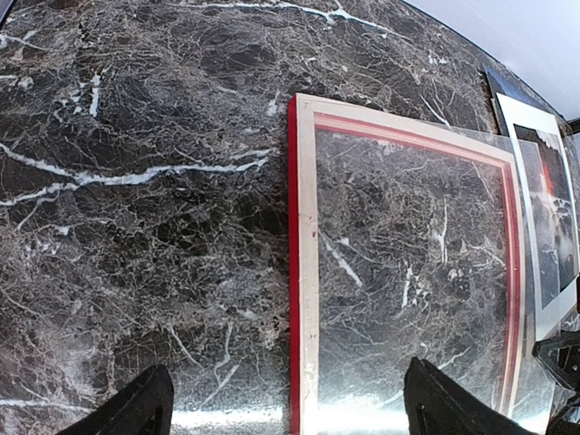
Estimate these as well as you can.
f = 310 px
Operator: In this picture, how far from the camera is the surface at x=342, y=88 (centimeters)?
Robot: Approx. 28.0 centimeters.
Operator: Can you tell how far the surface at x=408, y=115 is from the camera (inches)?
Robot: Approx. 12.0 inches.
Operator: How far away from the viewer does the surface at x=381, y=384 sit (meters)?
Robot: Approx. 0.252 meters.
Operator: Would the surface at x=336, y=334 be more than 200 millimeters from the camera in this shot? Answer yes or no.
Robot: Yes.
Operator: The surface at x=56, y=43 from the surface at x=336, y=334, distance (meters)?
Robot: Approx. 0.353 meters.
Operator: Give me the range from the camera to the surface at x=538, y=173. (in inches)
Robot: Approx. 16.0 inches.
